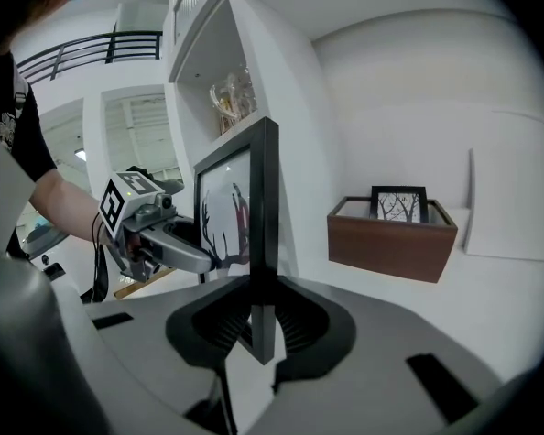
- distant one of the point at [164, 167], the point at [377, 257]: the point at [164, 167]
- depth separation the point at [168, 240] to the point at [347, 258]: 9 cm
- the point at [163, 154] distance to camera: 293 cm
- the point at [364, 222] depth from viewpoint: 19 cm
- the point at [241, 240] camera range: 13 cm
